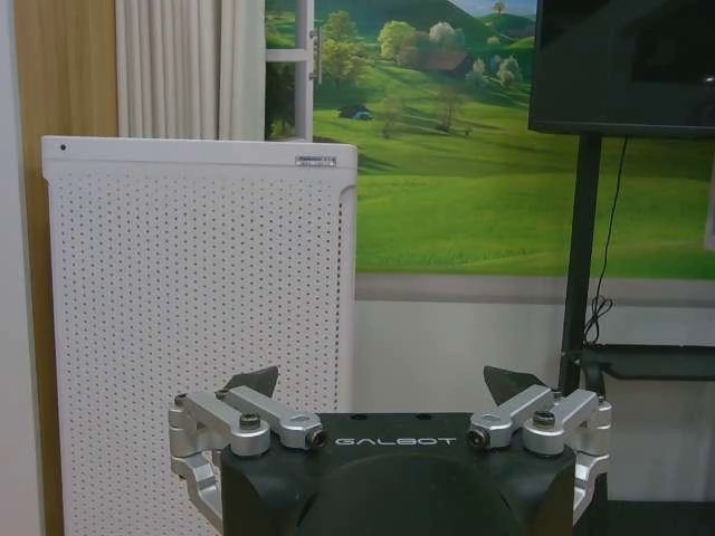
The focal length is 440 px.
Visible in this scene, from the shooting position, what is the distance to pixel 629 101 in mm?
997

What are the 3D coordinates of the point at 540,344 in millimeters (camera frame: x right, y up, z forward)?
(555, -216, 1331)

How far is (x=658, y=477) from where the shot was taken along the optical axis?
1375 millimetres

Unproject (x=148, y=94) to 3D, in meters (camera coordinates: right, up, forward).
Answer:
(-0.533, 0.456, 1.112)

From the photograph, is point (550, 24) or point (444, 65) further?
point (444, 65)

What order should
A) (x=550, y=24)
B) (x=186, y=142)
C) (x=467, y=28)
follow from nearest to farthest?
(x=186, y=142)
(x=550, y=24)
(x=467, y=28)

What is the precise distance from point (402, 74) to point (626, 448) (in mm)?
1334

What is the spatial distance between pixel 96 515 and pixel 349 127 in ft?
3.592

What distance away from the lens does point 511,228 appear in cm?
129.0

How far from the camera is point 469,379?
1.349 m

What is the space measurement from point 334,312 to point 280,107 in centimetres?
73.9

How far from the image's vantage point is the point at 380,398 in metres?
1.362

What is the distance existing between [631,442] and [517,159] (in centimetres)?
95.6

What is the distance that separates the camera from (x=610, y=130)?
1.009 metres

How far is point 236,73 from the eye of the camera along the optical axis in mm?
1103

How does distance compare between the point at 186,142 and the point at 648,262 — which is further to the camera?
the point at 648,262

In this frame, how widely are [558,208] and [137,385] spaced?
3.838 feet

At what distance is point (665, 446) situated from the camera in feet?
4.474

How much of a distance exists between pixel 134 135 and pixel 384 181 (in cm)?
67.2

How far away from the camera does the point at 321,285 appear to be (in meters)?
0.790

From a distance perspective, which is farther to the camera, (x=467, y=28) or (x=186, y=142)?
(x=467, y=28)

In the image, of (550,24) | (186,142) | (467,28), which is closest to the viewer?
(186,142)

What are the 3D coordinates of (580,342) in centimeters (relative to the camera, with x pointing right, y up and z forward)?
(60.3, -18.7, 118.1)
